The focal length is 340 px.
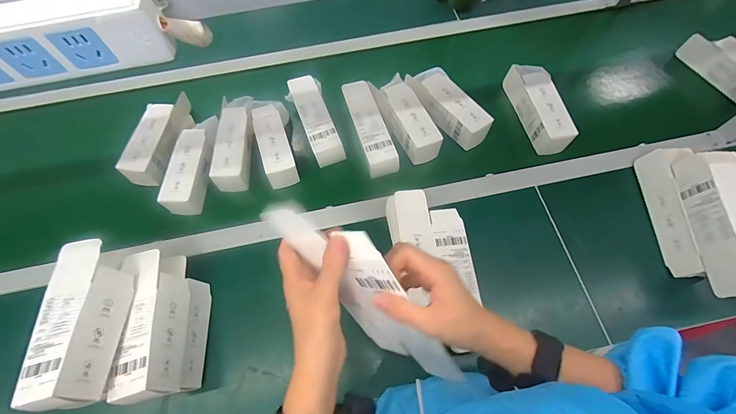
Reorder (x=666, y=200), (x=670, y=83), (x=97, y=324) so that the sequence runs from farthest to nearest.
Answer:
(x=670, y=83), (x=666, y=200), (x=97, y=324)

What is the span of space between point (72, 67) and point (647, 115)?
1.170 meters

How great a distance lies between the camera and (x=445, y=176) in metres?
0.851

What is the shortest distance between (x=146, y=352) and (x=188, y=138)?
1.316ft

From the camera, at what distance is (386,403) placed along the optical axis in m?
0.428

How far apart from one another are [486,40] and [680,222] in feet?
2.517

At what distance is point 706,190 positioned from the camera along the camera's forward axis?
560 millimetres

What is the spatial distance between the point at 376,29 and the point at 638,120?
76.4 cm

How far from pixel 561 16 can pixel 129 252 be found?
123.1 centimetres

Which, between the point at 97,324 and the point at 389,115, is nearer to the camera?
the point at 97,324

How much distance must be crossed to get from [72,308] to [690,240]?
918mm

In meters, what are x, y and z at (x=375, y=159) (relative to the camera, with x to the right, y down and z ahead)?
(0.014, -0.090, 0.654)

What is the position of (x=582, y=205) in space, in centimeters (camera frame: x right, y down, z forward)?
(46.4, -0.2, 74.4)

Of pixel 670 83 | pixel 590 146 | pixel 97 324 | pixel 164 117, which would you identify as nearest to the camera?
pixel 97 324

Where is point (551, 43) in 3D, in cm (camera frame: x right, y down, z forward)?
(55.6, -49.6, 105.1)

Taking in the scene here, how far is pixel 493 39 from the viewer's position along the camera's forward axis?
1090 millimetres

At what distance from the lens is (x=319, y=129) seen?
2.242ft

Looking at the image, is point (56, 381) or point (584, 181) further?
point (584, 181)

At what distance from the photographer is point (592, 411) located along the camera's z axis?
0.690 feet

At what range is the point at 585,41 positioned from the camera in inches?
39.44

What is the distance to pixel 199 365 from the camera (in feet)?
1.755

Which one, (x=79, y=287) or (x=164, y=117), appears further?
(x=164, y=117)

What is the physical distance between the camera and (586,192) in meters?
0.741
